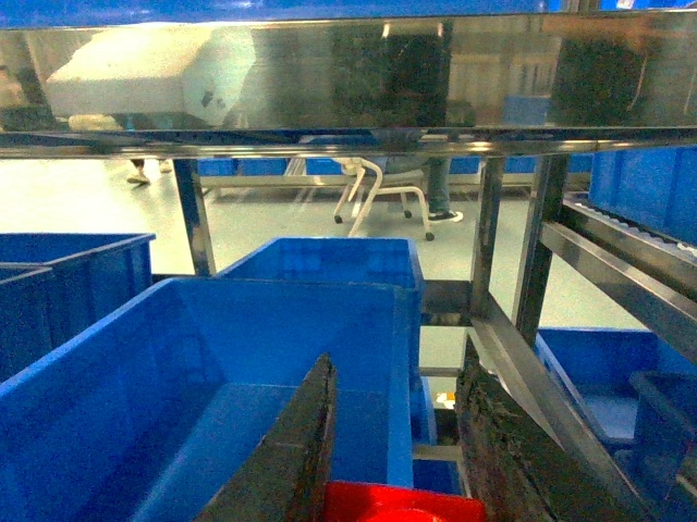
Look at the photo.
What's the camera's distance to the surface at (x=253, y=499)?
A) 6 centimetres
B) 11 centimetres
A) 6 centimetres
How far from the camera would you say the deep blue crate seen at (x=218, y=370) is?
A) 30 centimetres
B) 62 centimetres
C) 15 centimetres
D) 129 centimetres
B) 62 centimetres
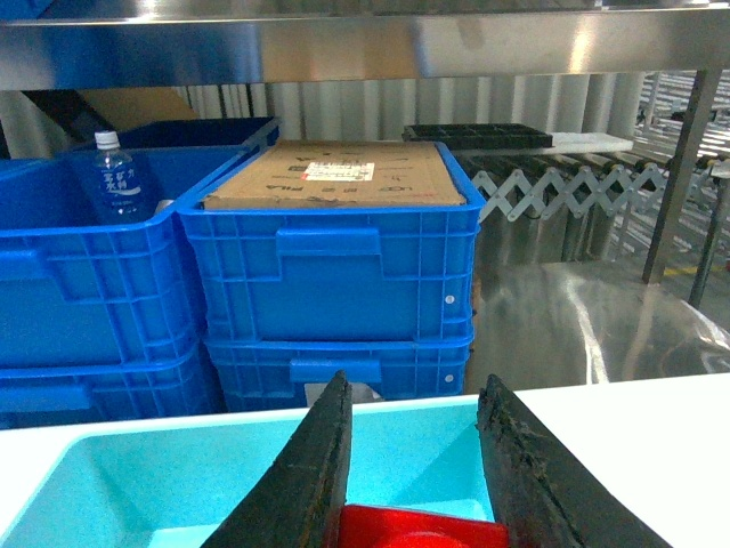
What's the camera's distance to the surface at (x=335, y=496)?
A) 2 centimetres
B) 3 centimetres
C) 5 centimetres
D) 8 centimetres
D) 8 centimetres
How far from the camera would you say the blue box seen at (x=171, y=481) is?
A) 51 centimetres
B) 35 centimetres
B) 35 centimetres
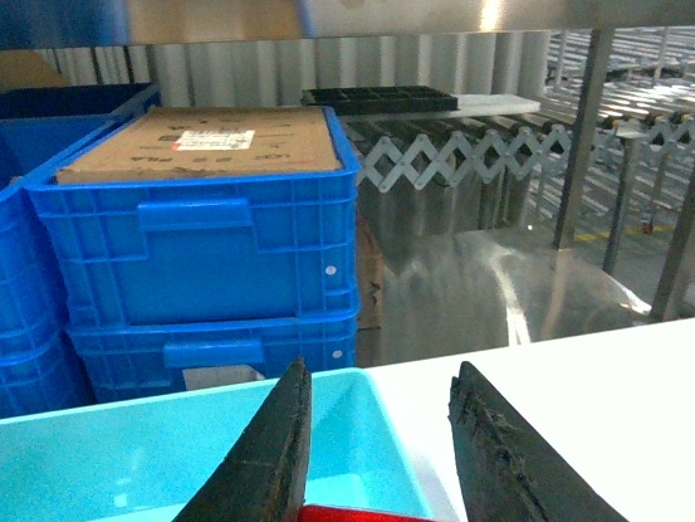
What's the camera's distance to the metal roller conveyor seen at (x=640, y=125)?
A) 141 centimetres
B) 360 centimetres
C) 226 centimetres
A) 141 centimetres
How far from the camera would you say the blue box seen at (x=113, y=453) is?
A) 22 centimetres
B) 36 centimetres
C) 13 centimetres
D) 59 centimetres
B) 36 centimetres
